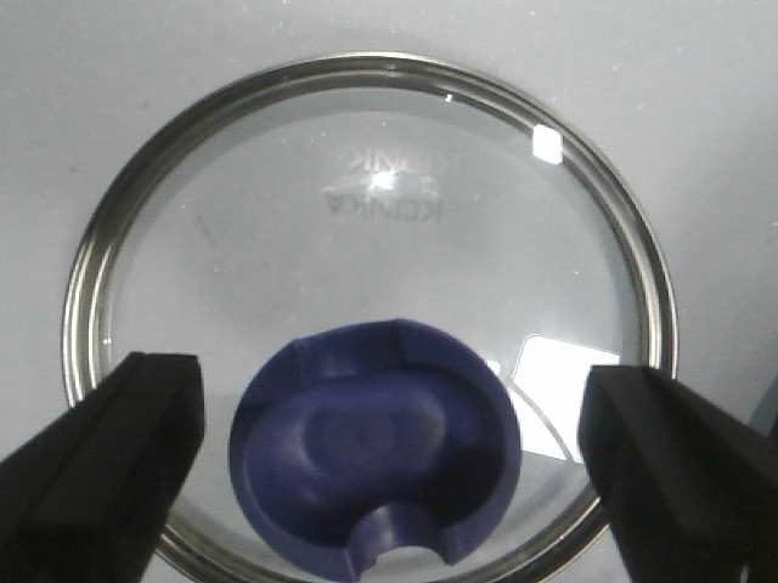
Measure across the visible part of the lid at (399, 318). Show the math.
Real size ≈ 17.6 cm
Endpoints: (65, 318), (674, 318)
Apparent size = 674 - 65 = 609 px
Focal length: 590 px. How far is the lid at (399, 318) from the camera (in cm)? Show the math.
Distance from the camera = focal length * real size / apparent size = 590 * 17.6 / 609 = 17.1 cm
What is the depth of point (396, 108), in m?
0.167
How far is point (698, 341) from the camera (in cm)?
18.2
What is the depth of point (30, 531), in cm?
6.6
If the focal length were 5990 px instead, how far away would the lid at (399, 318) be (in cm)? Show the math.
Distance from the camera = focal length * real size / apparent size = 5990 * 17.6 / 609 = 173.1 cm
